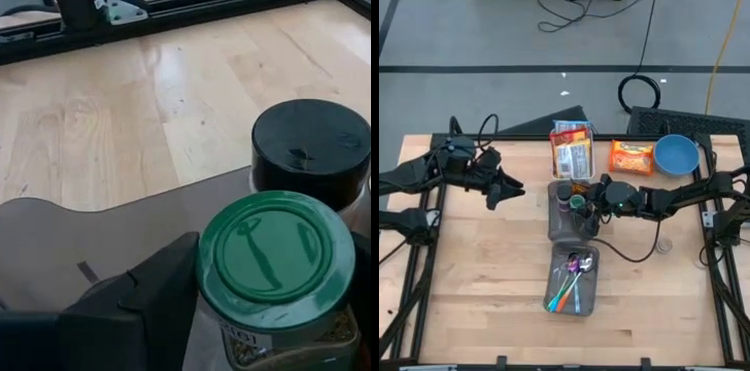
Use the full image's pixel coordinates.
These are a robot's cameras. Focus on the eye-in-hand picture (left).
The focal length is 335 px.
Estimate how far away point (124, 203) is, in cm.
25.9
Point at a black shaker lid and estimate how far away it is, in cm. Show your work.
Location: (310, 144)
Edges: (251, 133), (370, 169)
Size in pixels = sqrt((370 - 251)^2 + (169 - 133)^2) = 124 px
Physical size ≈ 4.5 cm
Distance from the camera = focal length * physical size / size in pixels = 335 * 4.5 / 124 = 12.2 cm
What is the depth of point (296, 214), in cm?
10.2
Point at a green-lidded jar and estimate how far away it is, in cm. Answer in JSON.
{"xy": [277, 257], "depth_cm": 9.4}
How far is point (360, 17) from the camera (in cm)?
45.6
